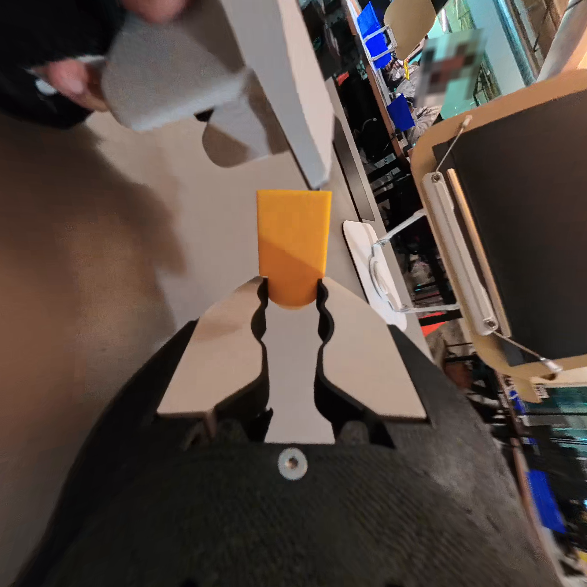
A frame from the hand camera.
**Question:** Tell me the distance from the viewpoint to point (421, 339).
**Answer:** Around 23.1 inches.

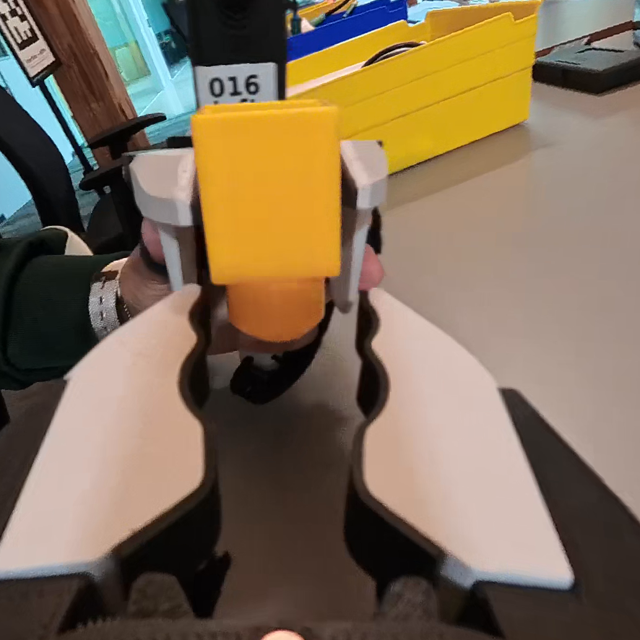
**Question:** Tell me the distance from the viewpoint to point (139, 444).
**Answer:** Around 3.1 inches.

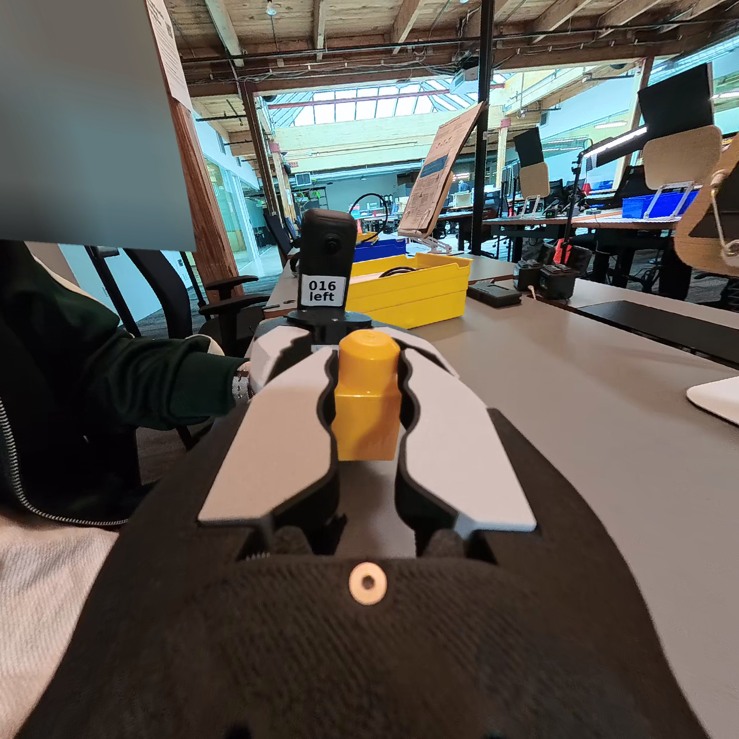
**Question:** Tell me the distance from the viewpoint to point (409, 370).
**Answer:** Around 4.4 inches.

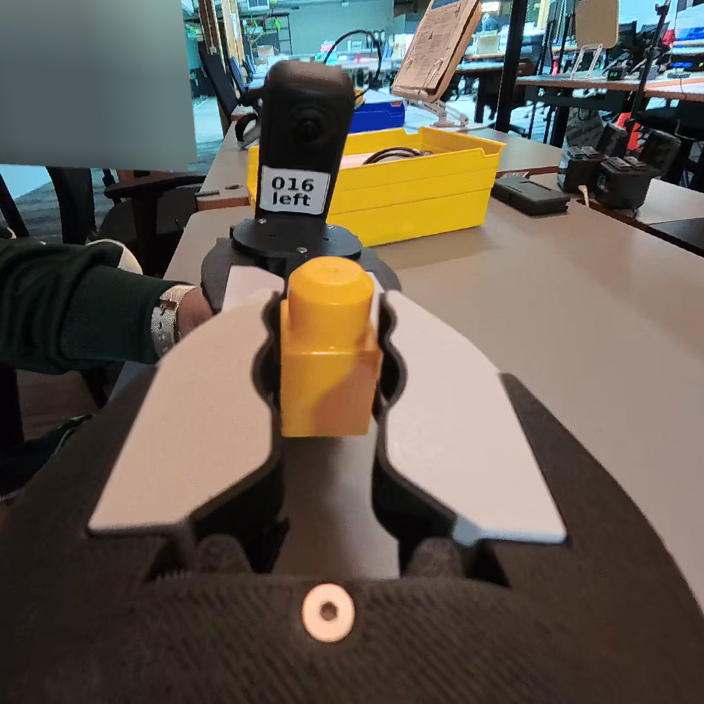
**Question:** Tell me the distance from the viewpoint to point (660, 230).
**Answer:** Around 20.8 inches.

